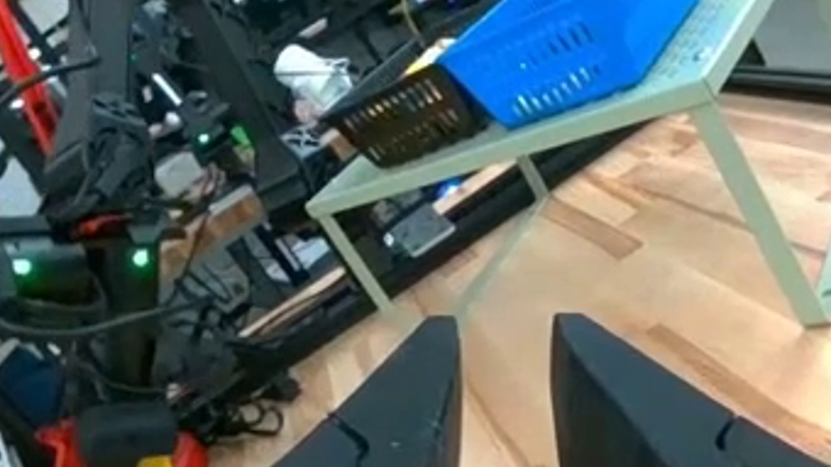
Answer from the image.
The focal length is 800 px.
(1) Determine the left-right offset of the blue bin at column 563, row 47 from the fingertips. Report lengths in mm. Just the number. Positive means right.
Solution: 47
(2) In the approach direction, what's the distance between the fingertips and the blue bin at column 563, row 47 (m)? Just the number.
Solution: 0.319
